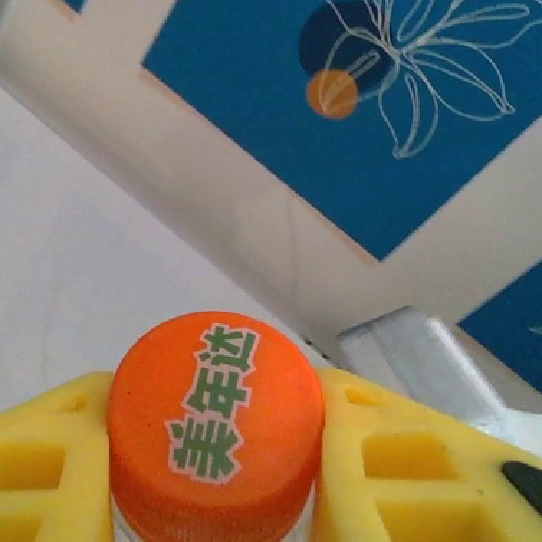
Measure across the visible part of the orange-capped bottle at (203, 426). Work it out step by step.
Real span ≈ 2.8 cm
Endpoints: (108, 426), (322, 426)
Apparent span = 322 − 108 = 214 px
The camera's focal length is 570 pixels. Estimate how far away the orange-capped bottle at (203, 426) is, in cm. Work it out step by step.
Depth = focal length × real span / apparent span = 570 × 2.8 / 214 = 7.5 cm
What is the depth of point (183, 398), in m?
0.074
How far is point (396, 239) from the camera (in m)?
0.715
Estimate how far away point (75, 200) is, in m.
0.704
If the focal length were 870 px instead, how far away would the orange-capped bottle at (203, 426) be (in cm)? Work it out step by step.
Depth = focal length × real span / apparent span = 870 × 2.8 / 214 = 11.4 cm
